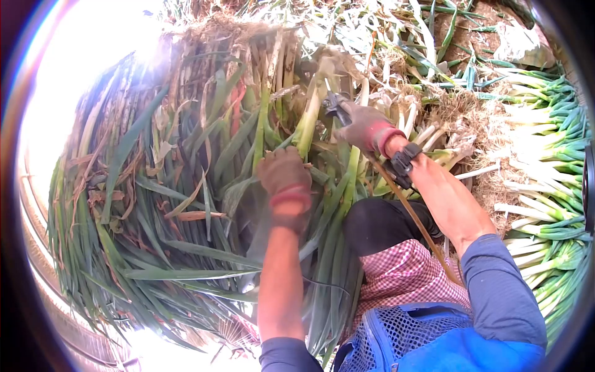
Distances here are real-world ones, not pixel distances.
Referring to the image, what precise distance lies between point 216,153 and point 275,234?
27.1cm

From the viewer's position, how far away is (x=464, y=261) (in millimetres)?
191

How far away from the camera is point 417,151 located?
0.254 m

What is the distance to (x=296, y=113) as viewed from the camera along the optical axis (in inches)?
21.30

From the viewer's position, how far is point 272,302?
0.812 ft

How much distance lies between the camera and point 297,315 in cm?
25.9

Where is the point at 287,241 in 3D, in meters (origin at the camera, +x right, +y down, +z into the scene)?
(-0.037, 0.085, 0.298)

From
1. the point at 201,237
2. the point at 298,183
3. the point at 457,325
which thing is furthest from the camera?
the point at 201,237

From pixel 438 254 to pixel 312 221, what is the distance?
301 millimetres

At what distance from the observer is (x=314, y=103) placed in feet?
1.489

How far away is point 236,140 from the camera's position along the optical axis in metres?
0.398

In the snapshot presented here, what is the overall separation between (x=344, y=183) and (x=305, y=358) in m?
0.357

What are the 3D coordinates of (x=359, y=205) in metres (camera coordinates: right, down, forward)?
(0.097, 0.032, 0.361)

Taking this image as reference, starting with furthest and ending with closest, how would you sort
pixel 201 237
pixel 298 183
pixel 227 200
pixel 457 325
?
pixel 201 237 → pixel 227 200 → pixel 298 183 → pixel 457 325

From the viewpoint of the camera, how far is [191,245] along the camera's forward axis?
1.079 feet

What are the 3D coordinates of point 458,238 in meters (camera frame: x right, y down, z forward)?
(0.227, 0.076, 0.217)

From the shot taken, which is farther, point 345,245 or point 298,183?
point 345,245

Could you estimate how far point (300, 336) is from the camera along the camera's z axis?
9.37 inches

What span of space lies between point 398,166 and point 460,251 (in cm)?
17.4

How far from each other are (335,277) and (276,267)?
0.174 metres

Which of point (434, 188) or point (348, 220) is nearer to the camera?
point (434, 188)

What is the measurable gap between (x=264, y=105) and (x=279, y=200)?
0.764ft

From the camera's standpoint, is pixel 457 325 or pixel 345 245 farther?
pixel 345 245
